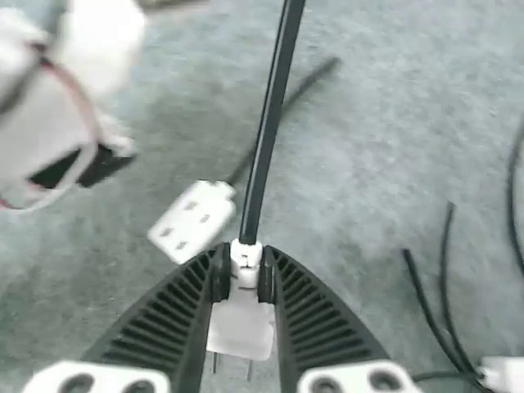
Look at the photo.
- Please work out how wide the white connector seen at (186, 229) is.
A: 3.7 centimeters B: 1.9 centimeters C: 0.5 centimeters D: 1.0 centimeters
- A
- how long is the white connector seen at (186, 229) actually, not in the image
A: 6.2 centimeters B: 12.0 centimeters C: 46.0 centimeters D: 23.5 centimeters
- A
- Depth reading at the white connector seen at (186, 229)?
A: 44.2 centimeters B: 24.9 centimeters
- B
